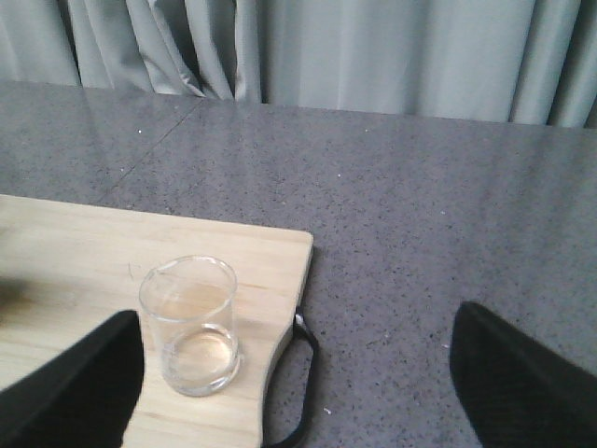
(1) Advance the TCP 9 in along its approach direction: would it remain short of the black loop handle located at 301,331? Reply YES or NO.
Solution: NO
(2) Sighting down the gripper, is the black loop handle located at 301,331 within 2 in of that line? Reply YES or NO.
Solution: NO
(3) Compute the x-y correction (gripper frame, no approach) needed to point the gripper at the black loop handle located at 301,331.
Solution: 0.1 in to the right / 4.2 in down
